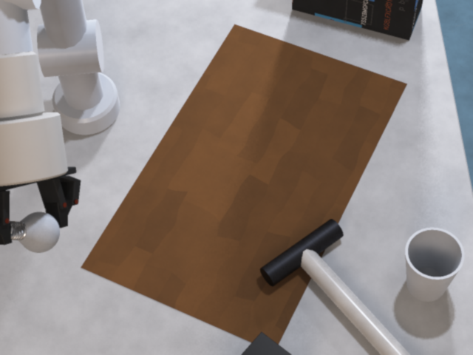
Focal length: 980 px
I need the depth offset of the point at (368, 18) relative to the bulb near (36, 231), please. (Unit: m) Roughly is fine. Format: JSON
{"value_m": 0.5}
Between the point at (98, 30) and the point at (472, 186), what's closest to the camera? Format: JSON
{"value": "point at (98, 30)"}
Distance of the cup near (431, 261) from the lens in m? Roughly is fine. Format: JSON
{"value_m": 1.2}
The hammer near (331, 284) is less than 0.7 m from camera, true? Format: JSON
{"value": false}
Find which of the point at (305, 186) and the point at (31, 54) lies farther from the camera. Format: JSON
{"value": "point at (305, 186)"}
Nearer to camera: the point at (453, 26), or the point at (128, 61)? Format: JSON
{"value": "point at (128, 61)"}
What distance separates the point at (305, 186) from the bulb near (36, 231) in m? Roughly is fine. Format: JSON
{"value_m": 0.5}
